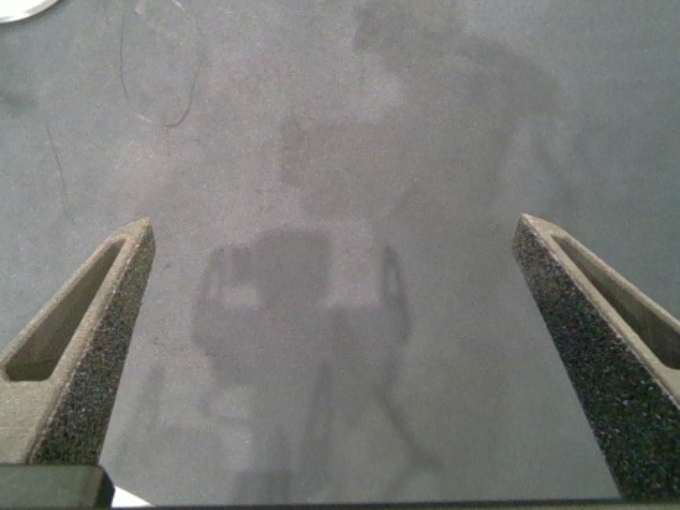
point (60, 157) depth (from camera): 10.5 inches
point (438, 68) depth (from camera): 11.2 inches
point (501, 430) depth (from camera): 11.9 inches
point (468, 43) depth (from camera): 11.3 inches
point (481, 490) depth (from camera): 11.9 inches
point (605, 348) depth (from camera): 3.7 inches
